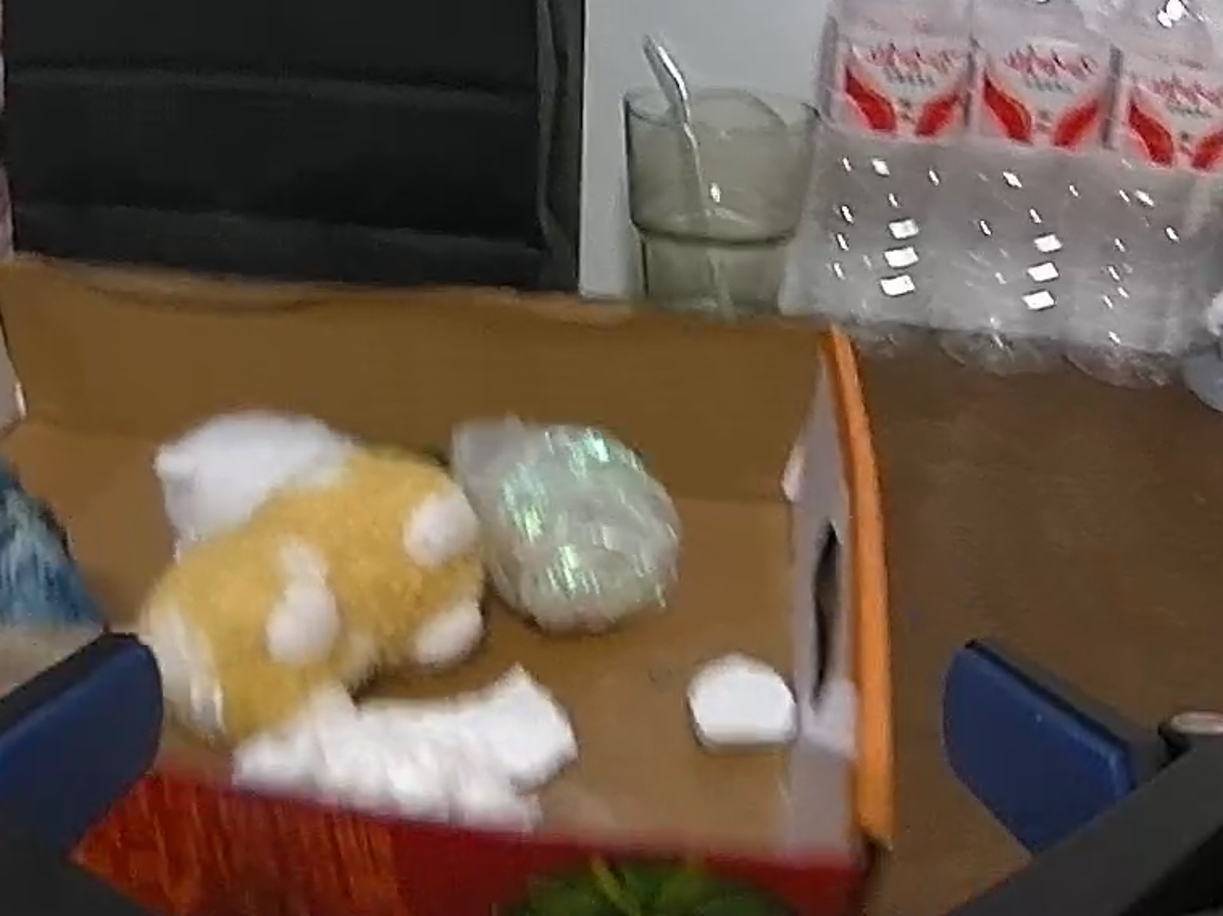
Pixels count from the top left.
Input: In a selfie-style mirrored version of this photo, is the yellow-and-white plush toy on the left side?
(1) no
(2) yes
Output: 1
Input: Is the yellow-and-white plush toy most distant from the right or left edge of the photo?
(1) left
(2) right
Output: 2
